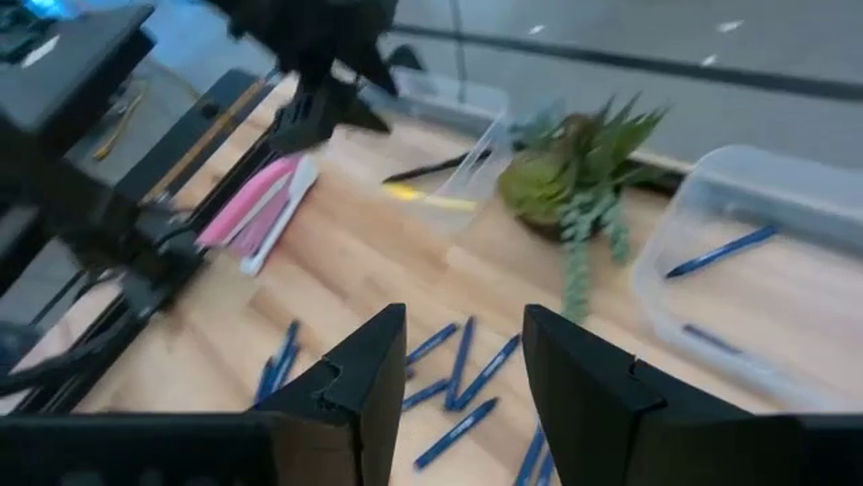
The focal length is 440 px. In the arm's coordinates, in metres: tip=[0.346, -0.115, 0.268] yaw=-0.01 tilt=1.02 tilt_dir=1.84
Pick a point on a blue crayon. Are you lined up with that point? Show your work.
Blue crayon: at (475, 417)
Spot straight below the gripper: (599, 467)
Error right in the image ~ -0.088 m
Error up in the image ~ 0.041 m
Image right, in the arm's axes = (cos(yaw), sin(yaw)) = (cos(-0.01), sin(-0.01)) = (1.000, -0.010)
Image up, in the arm's axes = (-sin(yaw), cos(yaw)) = (0.010, 1.000)
Move = error right * image right + error up * image up = -0.088 * (1.000, -0.010) + 0.041 * (0.010, 1.000) = (-0.088, 0.042) m
New position = tip + move = (0.346, -0.115) + (-0.088, 0.042) = (0.258, -0.073) m
Length of the move = sqrt((-0.088)**2 + 0.042**2) = 0.098 m
Lined up (within 0.02 m)? 0.098 >= 0.02, so no
